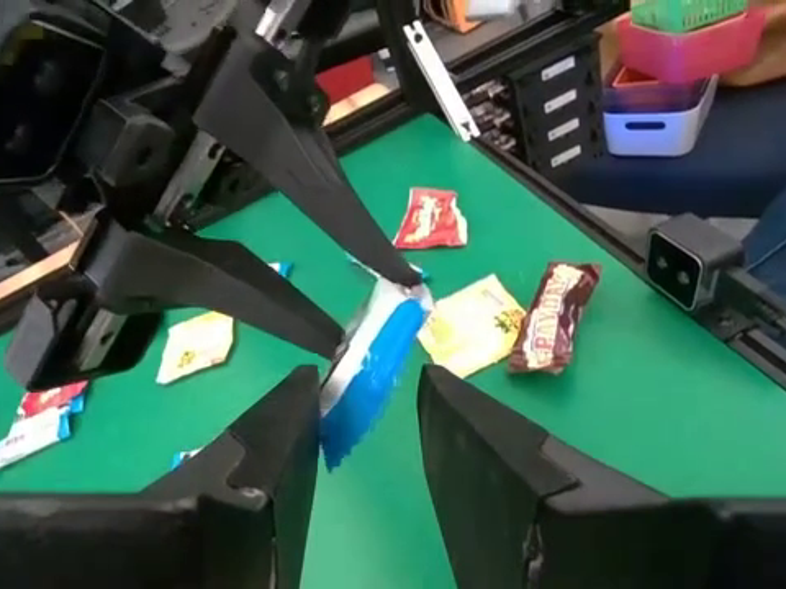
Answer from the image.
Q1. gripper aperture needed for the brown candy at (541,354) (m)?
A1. 0.031m.

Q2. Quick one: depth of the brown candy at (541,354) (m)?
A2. 0.336m.

